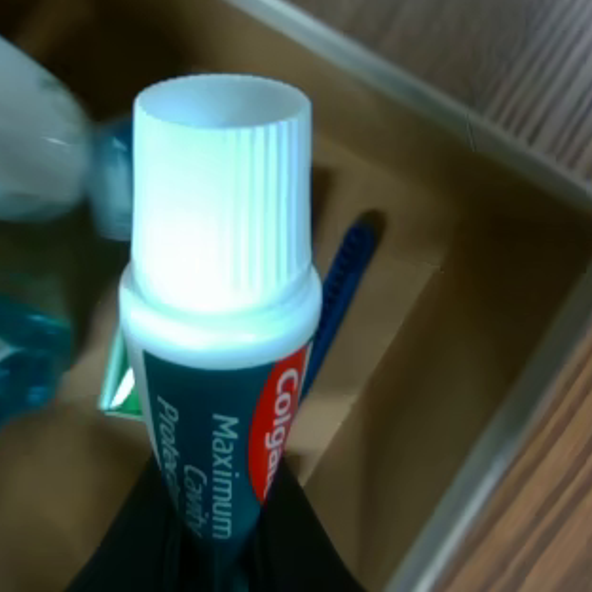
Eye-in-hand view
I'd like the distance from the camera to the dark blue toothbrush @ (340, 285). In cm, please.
23.4
